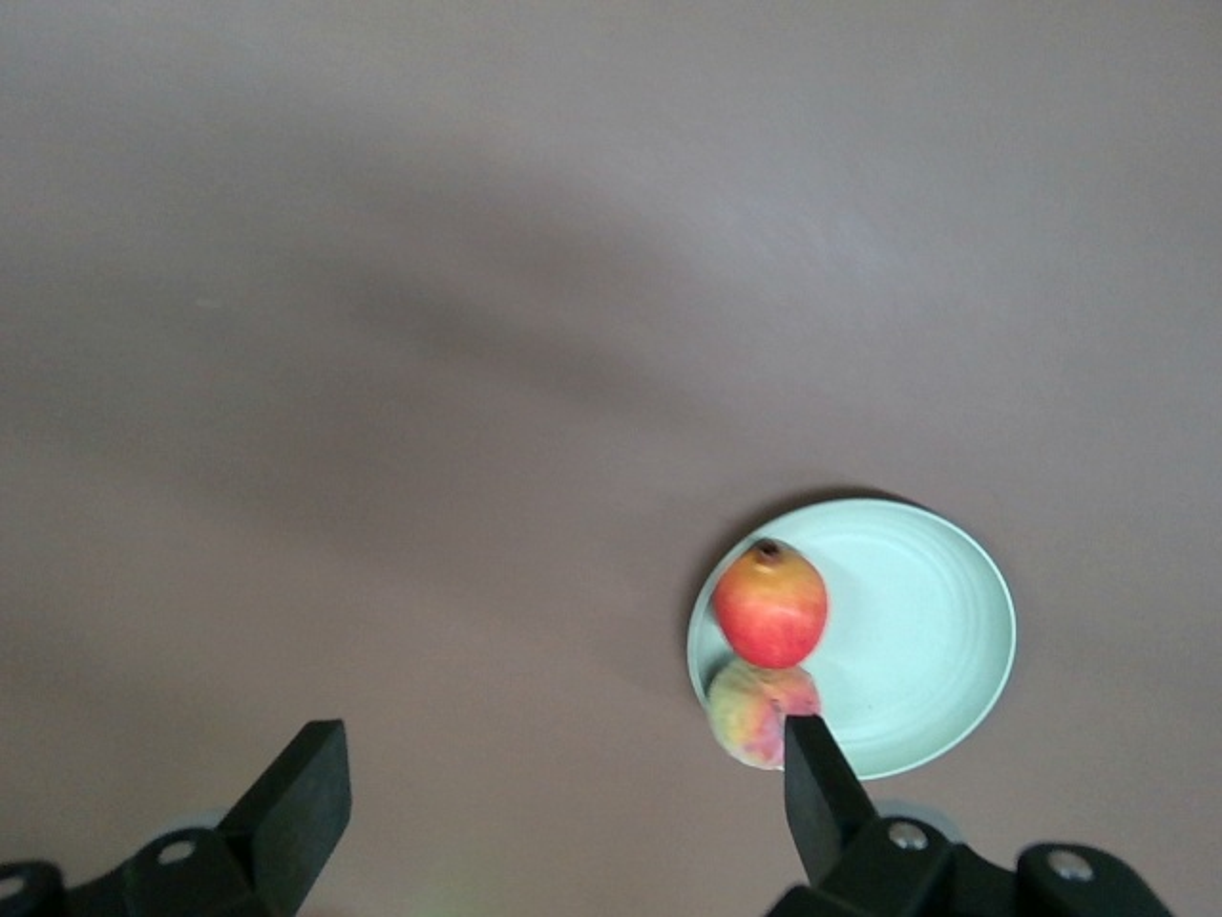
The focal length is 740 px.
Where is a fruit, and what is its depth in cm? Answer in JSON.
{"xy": [770, 597], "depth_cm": 46.4}
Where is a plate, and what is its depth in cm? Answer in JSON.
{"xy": [909, 663], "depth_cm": 53.3}
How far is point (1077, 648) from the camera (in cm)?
52.4
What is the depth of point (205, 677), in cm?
58.8
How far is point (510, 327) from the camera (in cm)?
48.4
